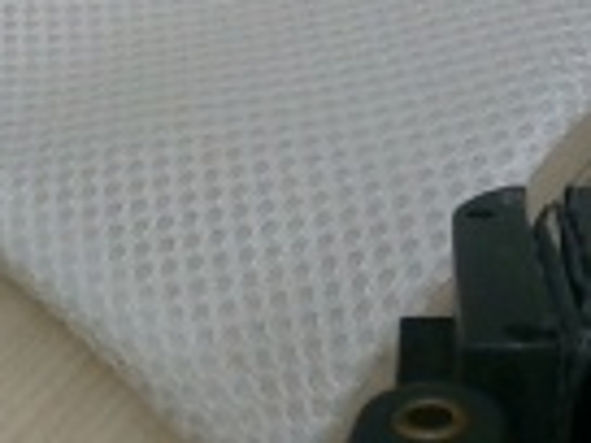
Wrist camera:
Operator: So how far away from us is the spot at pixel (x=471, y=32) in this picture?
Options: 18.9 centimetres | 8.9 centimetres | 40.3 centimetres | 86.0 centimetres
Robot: 18.9 centimetres
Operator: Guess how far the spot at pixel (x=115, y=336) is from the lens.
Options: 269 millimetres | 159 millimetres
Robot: 159 millimetres
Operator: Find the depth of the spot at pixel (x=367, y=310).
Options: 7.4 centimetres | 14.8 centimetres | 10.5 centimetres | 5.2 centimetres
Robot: 14.8 centimetres
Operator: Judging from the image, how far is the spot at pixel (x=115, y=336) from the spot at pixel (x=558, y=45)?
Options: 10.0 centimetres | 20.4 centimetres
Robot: 10.0 centimetres
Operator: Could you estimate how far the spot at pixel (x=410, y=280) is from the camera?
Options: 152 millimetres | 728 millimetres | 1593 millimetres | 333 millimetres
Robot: 152 millimetres
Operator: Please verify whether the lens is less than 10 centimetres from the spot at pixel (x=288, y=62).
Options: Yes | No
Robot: No
